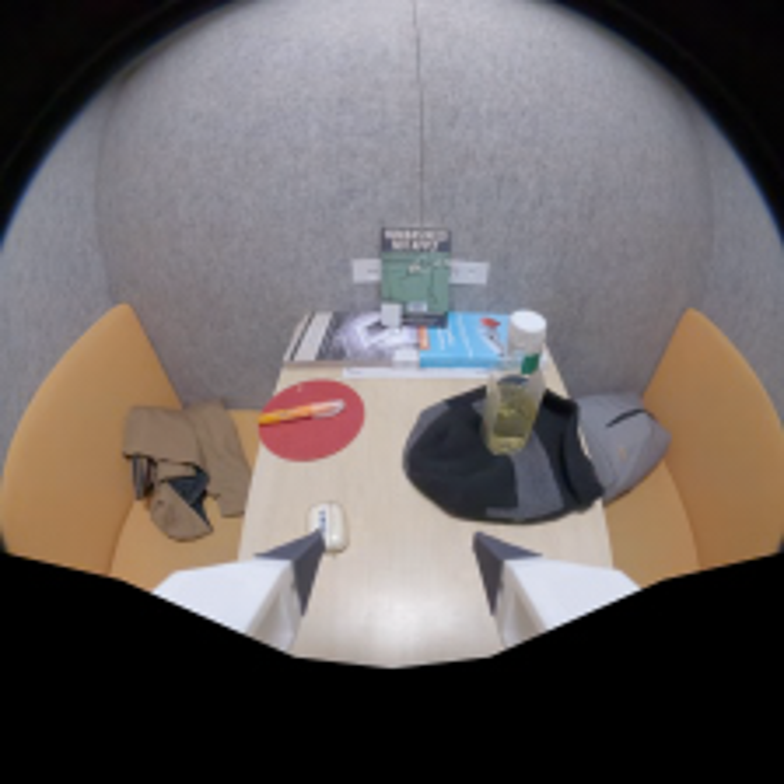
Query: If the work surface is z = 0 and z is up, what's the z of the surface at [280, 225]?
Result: 25.0 cm
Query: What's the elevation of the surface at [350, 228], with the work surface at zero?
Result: 22.5 cm
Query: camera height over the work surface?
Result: 34.0 cm
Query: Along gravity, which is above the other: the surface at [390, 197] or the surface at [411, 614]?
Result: the surface at [390, 197]
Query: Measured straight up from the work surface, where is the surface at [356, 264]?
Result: 14.2 cm
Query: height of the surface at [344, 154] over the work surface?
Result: 38.9 cm
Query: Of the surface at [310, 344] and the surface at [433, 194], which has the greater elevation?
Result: the surface at [433, 194]
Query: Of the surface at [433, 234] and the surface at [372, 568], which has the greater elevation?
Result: the surface at [433, 234]
